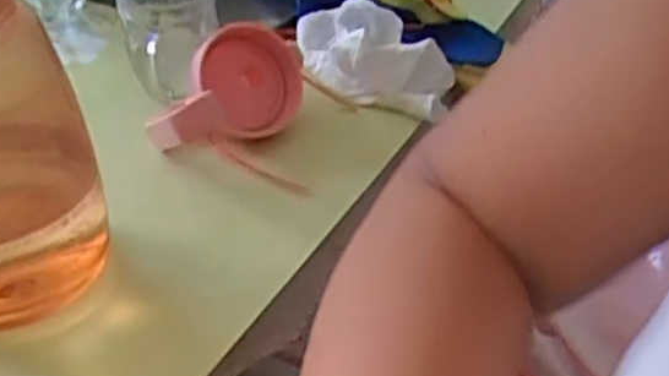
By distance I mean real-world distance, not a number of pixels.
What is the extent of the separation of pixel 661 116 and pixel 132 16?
0.476 m

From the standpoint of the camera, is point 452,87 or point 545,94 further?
point 452,87

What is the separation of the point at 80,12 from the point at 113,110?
122 millimetres

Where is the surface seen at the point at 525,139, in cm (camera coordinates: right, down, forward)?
(7.2, -1.8, 32.3)

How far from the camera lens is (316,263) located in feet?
1.949

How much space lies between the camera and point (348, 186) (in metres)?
0.653

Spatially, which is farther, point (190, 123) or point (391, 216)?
point (190, 123)

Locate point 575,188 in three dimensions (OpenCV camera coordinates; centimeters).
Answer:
(8.8, 0.0, 31.2)

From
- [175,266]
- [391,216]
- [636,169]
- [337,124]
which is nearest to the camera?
[636,169]

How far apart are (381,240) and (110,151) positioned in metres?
0.503

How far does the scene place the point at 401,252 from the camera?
35.6cm

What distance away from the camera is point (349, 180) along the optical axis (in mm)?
658

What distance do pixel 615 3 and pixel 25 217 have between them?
0.411 m

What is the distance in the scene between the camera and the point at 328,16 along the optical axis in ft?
2.625

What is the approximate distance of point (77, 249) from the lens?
0.530 m

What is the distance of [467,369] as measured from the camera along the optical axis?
33.1 cm

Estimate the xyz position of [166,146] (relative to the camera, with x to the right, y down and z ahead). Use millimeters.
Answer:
(-122, -30, 632)

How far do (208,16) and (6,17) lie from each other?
30.2 centimetres

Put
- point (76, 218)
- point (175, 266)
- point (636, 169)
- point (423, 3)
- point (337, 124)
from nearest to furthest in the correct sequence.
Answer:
point (636, 169)
point (76, 218)
point (175, 266)
point (337, 124)
point (423, 3)

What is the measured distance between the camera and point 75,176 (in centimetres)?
57.2

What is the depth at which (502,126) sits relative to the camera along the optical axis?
0.330 meters

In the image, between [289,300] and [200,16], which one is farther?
[200,16]

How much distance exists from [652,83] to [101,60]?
635 millimetres
